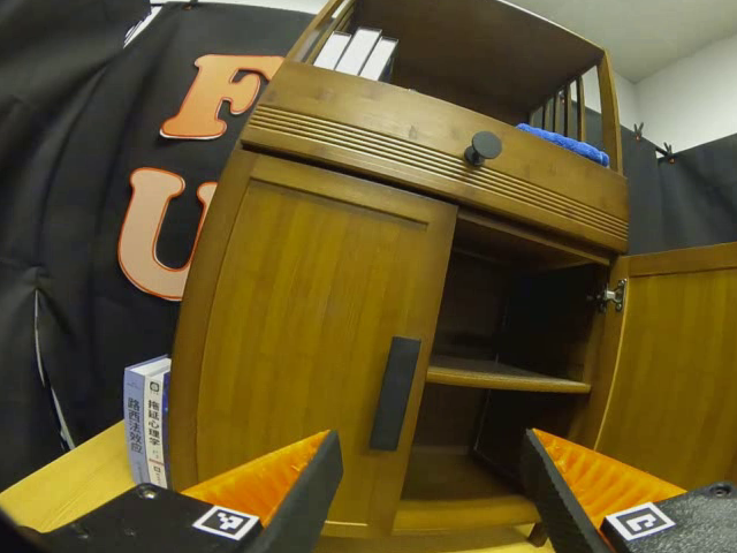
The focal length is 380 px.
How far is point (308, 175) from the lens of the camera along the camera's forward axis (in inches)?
16.00

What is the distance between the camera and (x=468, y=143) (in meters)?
0.44

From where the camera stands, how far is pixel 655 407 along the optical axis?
0.32m

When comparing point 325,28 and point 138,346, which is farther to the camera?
point 138,346

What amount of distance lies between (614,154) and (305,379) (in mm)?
633

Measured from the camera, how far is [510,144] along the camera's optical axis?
455 mm

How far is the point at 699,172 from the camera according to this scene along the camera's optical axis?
0.90 metres

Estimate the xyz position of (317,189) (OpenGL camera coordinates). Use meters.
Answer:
(-0.061, 0.110, -0.406)

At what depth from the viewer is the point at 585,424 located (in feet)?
1.44

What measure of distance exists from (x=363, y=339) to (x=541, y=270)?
438mm

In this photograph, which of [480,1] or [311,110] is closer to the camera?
[311,110]

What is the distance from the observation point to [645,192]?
102.8cm

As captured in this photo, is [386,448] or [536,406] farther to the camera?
[536,406]

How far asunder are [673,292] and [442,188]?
33.5 centimetres

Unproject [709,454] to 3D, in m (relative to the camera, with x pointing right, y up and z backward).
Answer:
(0.346, -0.233, -0.218)

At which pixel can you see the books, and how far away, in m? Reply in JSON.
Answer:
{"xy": [146, 418], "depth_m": 0.453}

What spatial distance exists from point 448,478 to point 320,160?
697 millimetres

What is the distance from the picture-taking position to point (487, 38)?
2.230ft
